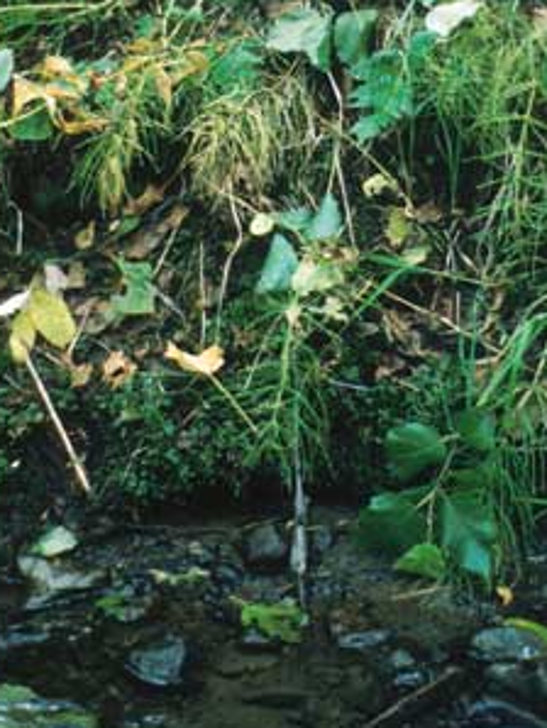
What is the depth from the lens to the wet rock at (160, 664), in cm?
188.3
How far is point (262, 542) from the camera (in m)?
2.10
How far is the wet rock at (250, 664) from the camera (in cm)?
190.1
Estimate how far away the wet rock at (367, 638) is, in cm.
194.7
